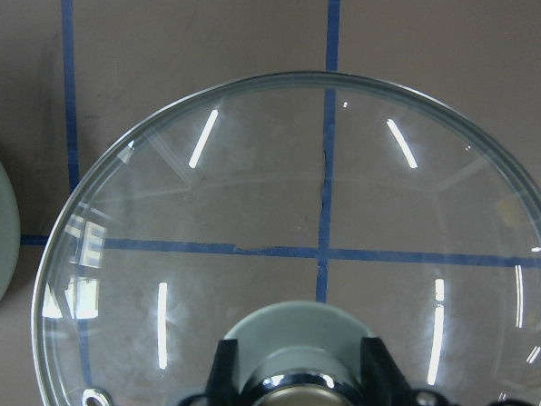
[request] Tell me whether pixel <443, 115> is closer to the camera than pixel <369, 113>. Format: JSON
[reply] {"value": true}
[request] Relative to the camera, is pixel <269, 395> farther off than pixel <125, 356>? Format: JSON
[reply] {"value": false}
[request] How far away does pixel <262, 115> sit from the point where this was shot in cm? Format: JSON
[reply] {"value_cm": 32.9}
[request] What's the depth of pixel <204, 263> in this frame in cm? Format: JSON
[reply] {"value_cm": 36.7}
